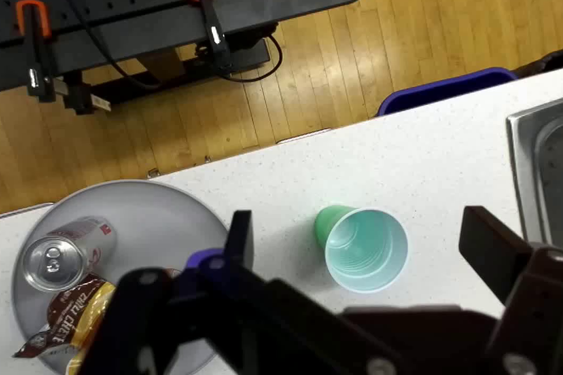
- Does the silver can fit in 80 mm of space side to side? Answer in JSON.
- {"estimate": true}
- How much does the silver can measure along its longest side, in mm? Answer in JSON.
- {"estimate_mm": 104}
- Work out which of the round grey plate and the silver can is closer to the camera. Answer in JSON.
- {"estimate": "silver can"}
